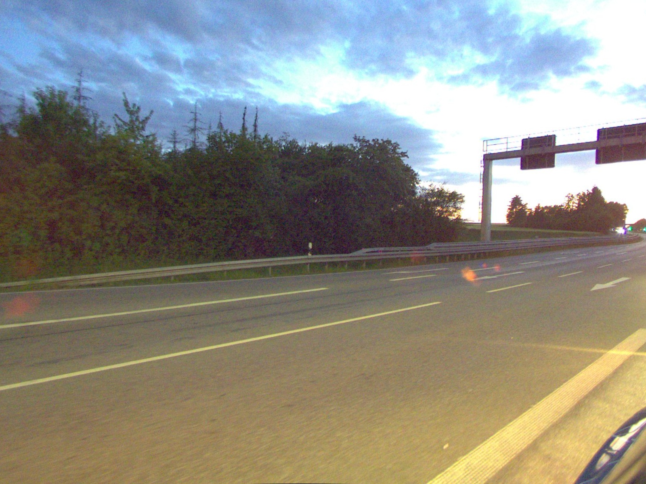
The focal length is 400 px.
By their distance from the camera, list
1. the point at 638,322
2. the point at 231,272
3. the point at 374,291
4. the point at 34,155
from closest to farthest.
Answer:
the point at 638,322 → the point at 374,291 → the point at 231,272 → the point at 34,155

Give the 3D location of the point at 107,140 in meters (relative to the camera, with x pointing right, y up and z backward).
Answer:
(-9.31, 4.21, -16.79)

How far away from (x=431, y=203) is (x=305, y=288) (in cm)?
2130

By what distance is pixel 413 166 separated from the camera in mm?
31124

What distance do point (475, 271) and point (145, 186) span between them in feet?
48.4

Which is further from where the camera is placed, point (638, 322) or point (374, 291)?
point (374, 291)

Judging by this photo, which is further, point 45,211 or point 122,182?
point 122,182

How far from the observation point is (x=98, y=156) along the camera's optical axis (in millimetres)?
16003

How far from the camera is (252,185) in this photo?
2090 cm

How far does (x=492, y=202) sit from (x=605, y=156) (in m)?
7.49

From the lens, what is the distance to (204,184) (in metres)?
18.4

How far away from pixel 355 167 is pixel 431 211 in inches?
331

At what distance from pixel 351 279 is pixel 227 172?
8.49m

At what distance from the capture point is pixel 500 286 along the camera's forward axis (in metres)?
11.9

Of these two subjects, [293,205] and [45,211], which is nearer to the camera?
[45,211]

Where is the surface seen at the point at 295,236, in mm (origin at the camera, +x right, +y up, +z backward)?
(-1474, 269, -21542)

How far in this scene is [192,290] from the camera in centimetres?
1103

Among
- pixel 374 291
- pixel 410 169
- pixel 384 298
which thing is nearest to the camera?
pixel 384 298

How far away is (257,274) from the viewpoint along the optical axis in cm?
1528

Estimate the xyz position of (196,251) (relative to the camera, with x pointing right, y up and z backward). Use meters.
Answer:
(-5.90, -0.44, -18.30)

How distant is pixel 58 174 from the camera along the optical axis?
15.9 metres

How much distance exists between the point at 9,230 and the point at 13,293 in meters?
5.52

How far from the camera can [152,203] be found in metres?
18.3
